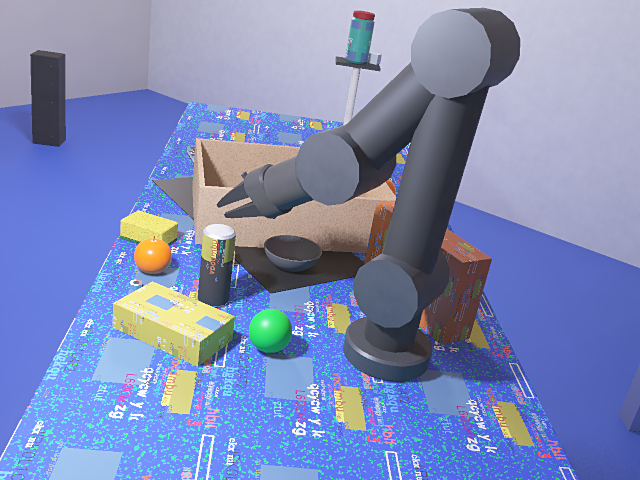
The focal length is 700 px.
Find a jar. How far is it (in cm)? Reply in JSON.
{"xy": [360, 37], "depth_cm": 179.4}
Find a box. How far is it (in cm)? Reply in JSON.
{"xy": [173, 323], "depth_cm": 102.8}
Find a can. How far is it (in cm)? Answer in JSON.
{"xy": [216, 265], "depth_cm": 113.1}
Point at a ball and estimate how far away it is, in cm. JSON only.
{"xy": [270, 330], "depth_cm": 103.7}
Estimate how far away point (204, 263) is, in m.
1.137
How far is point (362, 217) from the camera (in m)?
1.410
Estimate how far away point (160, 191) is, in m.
1.585
